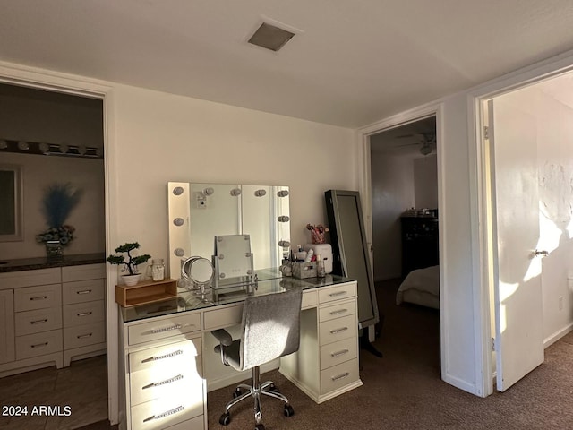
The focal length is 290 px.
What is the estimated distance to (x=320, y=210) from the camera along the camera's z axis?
303 centimetres

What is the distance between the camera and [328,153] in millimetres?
3100

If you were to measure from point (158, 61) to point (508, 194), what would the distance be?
269 centimetres

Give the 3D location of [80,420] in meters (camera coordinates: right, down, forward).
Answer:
(-1.41, 1.40, 1.99)

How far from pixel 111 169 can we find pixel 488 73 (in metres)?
2.70

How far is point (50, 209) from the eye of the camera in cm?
305

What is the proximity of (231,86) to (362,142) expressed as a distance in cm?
165

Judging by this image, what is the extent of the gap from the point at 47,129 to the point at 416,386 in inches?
169

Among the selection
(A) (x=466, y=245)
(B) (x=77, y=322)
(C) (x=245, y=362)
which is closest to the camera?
(C) (x=245, y=362)

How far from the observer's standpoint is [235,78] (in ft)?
6.58

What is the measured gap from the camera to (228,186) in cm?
244

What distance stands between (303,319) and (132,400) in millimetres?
1249

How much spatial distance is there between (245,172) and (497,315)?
2276mm

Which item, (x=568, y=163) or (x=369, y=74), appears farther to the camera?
(x=568, y=163)

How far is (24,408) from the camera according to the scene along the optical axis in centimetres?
213

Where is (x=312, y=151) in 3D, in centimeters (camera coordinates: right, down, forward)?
(26, -65, 299)

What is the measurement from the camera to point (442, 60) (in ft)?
5.95

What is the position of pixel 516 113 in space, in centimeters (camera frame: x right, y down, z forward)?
(188, -83, 239)

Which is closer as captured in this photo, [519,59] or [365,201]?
[519,59]

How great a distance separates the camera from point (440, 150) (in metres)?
2.43

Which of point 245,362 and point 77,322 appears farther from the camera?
point 77,322

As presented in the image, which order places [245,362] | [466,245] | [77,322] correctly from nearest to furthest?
[245,362] < [466,245] < [77,322]

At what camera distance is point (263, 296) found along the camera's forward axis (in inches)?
70.2
